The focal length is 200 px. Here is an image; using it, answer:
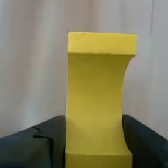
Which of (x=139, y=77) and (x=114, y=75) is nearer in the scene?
(x=114, y=75)

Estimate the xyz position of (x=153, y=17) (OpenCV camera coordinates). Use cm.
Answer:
(5.4, -5.2, 15.9)

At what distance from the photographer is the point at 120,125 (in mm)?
96

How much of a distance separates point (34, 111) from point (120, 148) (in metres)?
0.076

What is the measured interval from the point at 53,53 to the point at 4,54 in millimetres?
38

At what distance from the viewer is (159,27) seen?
15.7cm

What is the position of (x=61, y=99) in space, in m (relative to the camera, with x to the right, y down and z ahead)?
(-0.016, 0.011, 0.142)

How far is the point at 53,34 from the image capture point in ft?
0.505

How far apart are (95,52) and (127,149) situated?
4.5cm

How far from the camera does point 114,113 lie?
0.094m

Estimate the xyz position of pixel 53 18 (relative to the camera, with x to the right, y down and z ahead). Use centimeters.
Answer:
(-2.5, -5.2, 15.7)

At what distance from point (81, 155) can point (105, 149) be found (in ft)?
0.035

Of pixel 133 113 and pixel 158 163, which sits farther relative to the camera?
pixel 133 113

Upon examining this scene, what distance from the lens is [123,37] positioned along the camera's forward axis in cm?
8.7

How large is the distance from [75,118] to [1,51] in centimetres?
9.3

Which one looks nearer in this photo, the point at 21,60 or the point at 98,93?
the point at 98,93

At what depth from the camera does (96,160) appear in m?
0.081

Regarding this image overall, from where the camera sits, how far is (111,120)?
3.62 inches

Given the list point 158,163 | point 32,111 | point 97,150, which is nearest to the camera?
point 158,163

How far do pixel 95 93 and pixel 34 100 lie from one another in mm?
63

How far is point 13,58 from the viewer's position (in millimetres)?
149

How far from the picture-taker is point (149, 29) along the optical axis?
0.514 ft

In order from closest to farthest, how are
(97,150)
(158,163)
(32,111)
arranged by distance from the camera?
(158,163), (97,150), (32,111)
